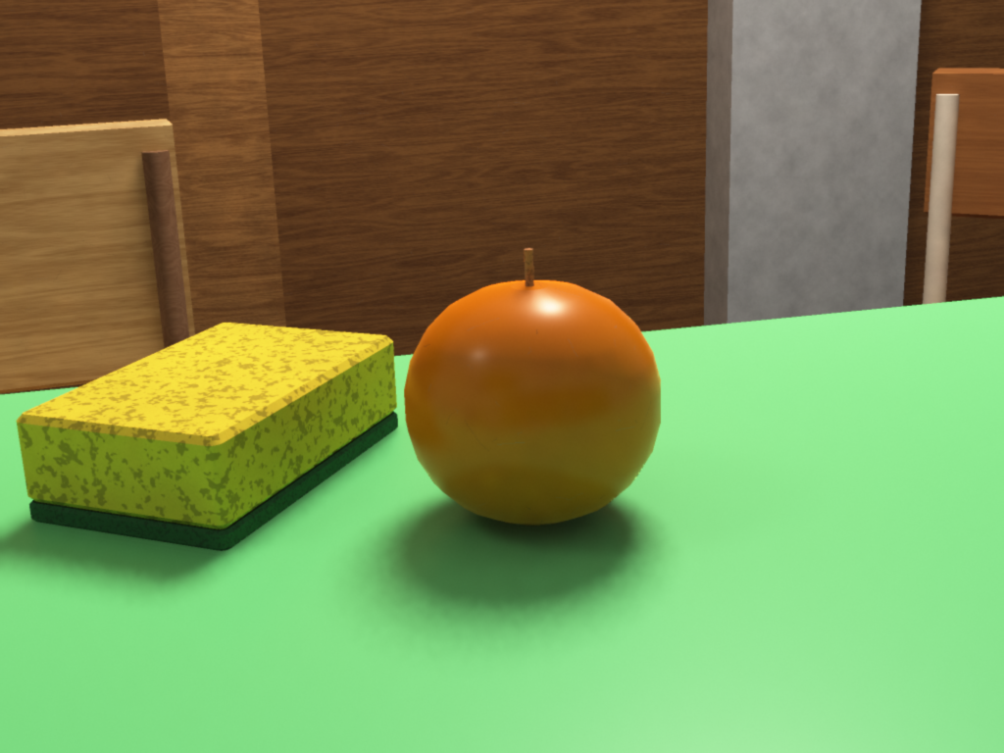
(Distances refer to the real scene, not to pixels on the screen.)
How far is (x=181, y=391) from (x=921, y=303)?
280.7 centimetres

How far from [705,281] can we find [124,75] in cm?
124.7

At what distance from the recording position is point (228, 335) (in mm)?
446

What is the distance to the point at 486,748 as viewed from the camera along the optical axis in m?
0.264

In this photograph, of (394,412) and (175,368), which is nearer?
(175,368)

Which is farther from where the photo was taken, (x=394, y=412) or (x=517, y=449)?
(x=394, y=412)

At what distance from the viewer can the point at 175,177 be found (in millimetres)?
1367

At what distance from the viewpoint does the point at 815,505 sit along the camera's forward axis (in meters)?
0.375

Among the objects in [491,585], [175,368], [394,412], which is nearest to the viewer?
[491,585]

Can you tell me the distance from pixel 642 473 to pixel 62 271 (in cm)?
108.8

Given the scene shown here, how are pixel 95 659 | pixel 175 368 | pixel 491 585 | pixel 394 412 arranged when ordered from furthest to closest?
1. pixel 394 412
2. pixel 175 368
3. pixel 491 585
4. pixel 95 659

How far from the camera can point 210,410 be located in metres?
0.371

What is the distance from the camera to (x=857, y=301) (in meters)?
2.757

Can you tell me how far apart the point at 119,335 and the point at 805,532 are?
1151 millimetres

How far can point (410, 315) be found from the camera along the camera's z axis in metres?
2.629

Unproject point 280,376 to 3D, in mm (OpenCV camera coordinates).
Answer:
(-68, 0, 400)

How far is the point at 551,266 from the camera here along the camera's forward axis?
269.0cm

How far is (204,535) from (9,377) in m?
1.105

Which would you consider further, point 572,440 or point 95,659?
point 572,440

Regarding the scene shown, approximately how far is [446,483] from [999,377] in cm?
23.6

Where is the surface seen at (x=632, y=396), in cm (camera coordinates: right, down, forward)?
(3.4, 0.5, 34.3)

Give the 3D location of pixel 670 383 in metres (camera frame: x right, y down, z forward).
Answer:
(0.062, 0.003, 0.486)

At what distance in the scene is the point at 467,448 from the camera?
0.339 meters
